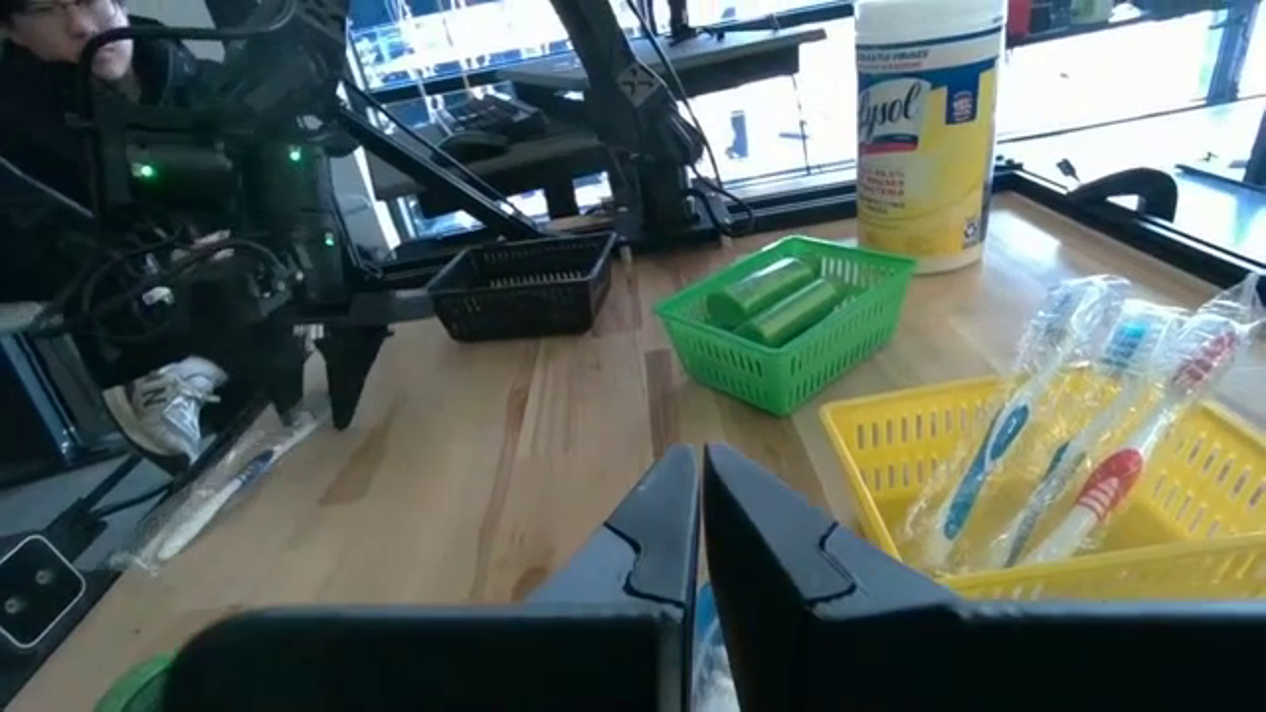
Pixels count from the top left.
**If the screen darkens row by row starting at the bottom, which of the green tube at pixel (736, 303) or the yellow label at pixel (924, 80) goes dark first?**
the green tube

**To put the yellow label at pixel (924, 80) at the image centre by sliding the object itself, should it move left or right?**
left

